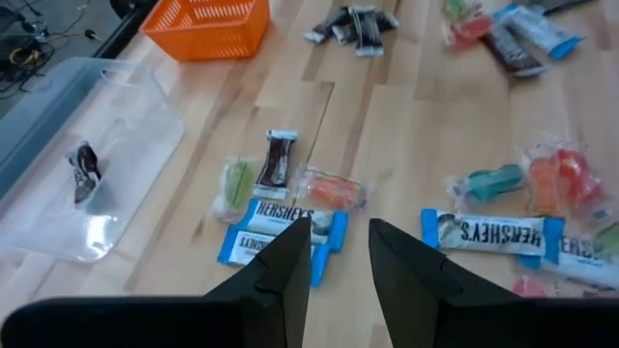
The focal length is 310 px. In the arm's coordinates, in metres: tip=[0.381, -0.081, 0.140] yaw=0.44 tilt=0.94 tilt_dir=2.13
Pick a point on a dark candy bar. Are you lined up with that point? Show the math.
Dark candy bar: at (520, 64)
Spot straight below the gripper: (359, 310)
Offset right in the picture ~ 0.176 m
Offset up in the picture ~ 0.214 m
Picture right, in the arm's axes = (cos(yaw), sin(yaw)) = (cos(0.44), sin(0.44)) = (0.905, 0.426)
Picture up, in the arm's axes = (-sin(yaw), cos(yaw)) = (-0.426, 0.905)
Move = offset right * picture right + offset up * picture up = 0.176 * (0.905, 0.426) + 0.214 * (-0.426, 0.905) = (0.068, 0.269) m
Goal = tip + move = (0.381, -0.081) + (0.068, 0.269) = (0.449, 0.188) m
Length of the move = sqrt(0.068**2 + 0.269**2) = 0.277 m
Lined up (within 0.02 m)? 0.277 >= 0.02, so no
